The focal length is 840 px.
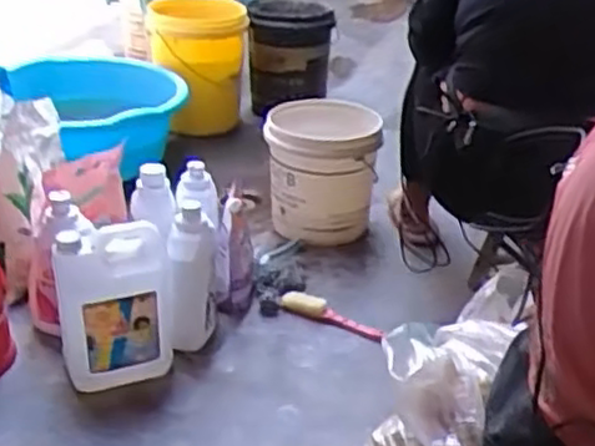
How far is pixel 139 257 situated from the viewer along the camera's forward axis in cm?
139.3

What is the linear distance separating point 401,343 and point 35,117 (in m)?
0.969

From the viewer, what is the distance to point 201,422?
4.559ft

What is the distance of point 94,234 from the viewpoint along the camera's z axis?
1.410 metres

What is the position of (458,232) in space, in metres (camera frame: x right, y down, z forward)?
(0.331, 0.019, 1.719)

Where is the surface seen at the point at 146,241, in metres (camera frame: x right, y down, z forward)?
(-0.250, 0.030, 1.406)

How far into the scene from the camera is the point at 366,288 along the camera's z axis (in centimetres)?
182.0

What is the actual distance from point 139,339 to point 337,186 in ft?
2.229

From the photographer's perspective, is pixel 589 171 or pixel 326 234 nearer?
pixel 589 171

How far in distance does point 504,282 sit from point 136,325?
61.7cm

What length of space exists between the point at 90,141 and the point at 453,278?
4.086ft

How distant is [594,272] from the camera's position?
2.342ft

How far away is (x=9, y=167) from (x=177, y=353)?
1.600ft

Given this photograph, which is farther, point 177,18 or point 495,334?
point 177,18

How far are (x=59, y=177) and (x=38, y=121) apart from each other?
16.2 centimetres

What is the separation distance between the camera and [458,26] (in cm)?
150.3

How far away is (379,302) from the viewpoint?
5.975 ft

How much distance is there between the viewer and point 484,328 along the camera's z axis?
1280 millimetres

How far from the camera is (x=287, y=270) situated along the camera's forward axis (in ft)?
5.925

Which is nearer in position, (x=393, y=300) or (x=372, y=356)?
(x=372, y=356)

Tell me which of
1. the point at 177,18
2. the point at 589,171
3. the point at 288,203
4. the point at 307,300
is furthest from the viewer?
the point at 177,18

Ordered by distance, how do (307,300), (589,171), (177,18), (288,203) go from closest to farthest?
(589,171), (307,300), (288,203), (177,18)

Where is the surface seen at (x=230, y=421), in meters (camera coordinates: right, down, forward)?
(-0.111, 0.329, 1.396)
